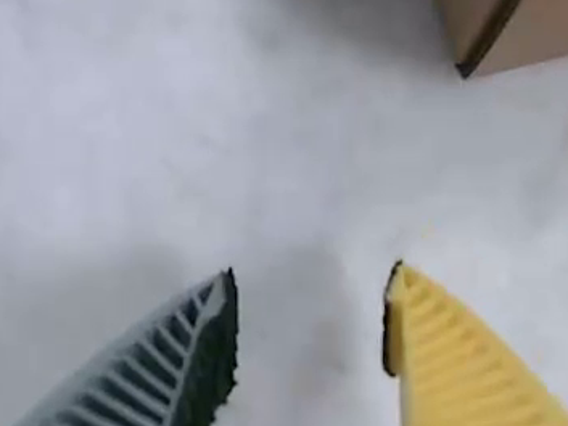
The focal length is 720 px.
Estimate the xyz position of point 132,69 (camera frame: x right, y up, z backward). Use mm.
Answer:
(-37, 35, -177)

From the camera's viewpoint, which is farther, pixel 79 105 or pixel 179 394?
pixel 79 105

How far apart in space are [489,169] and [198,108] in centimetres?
7.1

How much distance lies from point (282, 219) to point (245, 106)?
29 millimetres

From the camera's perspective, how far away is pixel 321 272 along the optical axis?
0.170m

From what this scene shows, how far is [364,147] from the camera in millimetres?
171

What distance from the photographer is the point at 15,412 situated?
0.564 ft

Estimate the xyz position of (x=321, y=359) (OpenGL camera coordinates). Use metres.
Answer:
(0.008, -0.033, -0.168)

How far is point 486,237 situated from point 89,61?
105 millimetres

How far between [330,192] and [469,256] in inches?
1.37

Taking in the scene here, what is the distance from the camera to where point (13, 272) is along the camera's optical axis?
6.90 inches

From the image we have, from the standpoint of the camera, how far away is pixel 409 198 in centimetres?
16.9

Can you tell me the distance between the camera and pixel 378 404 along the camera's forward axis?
0.166 meters

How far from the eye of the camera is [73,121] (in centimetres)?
17.7

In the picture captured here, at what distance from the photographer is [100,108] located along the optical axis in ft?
0.581

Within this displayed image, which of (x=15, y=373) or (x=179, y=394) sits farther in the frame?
(x=15, y=373)

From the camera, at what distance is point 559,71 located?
16.8cm

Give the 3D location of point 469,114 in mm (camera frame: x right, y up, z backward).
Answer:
(44, 23, -170)

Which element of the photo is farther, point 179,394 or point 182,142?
point 182,142

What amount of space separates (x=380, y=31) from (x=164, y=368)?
10.4 centimetres
